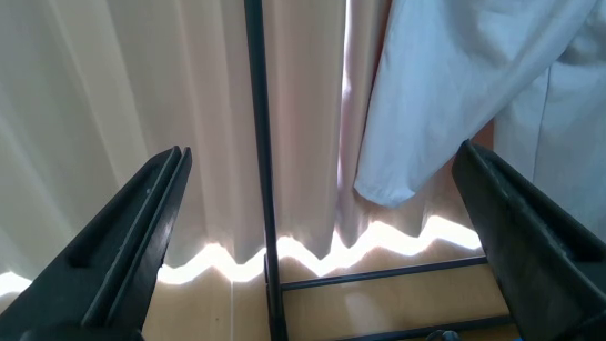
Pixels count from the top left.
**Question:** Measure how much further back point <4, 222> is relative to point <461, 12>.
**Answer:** Around 8.4 in

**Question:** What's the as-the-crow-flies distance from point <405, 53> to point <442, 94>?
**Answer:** Around 3.9 in

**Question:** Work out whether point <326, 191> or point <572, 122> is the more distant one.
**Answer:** Point <326, 191>

